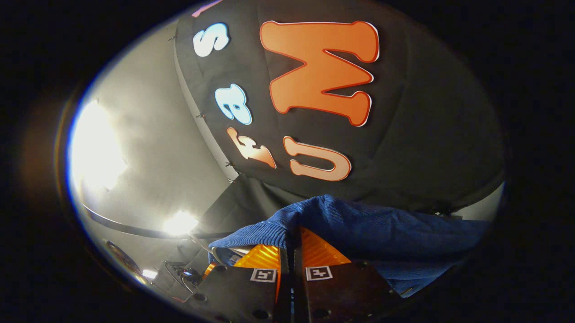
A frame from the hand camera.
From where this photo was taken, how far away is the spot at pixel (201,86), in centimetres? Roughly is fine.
around 58 centimetres

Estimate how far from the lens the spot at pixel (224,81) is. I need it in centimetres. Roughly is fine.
around 49 centimetres

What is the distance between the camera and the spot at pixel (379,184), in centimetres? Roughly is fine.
around 57 centimetres

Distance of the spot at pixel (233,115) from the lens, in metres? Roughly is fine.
around 0.66 metres

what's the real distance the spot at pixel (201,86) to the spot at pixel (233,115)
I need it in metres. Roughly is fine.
around 0.29 metres

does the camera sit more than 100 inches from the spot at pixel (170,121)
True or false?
false

